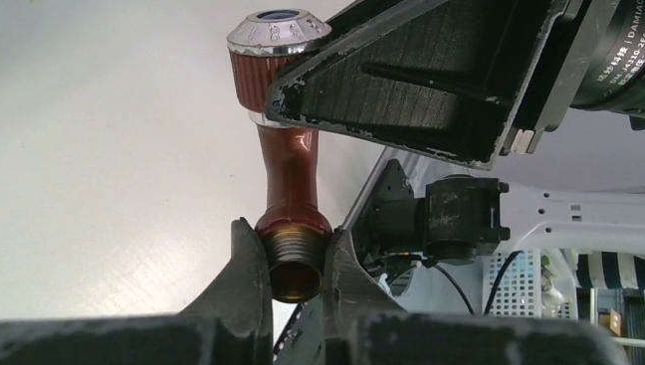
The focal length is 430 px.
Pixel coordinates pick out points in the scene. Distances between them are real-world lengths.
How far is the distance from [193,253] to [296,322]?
25.2 cm

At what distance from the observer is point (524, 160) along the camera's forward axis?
74.2 centimetres

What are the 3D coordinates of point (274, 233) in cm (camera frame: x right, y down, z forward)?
(-1.4, 1.5, 12.6)

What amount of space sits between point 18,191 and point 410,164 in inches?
19.37

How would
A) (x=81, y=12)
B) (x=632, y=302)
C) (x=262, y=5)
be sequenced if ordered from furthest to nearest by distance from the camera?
(x=632, y=302) → (x=262, y=5) → (x=81, y=12)

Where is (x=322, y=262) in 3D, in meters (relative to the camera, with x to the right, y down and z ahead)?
(0.000, 0.020, 0.107)

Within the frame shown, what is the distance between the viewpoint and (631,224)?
15.35 inches

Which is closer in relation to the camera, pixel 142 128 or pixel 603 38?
pixel 603 38

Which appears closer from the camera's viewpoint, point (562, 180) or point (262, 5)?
point (262, 5)

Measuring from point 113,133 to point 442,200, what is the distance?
1.003 feet

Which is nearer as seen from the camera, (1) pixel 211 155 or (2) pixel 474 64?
(2) pixel 474 64

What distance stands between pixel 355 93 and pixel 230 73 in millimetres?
257

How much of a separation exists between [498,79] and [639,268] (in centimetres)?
150.3

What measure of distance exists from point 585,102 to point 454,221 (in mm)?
259

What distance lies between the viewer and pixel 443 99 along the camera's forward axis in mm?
148

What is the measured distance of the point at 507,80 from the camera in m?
0.142

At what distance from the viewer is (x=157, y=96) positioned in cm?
31.5

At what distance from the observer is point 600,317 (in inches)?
142.47

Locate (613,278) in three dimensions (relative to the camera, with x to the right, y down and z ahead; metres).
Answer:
(0.907, 0.302, 1.356)

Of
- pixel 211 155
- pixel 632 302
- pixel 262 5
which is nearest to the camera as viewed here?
pixel 211 155

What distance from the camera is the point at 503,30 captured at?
0.459ft

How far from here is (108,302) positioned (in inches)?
10.59

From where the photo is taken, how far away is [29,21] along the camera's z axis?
0.823 ft
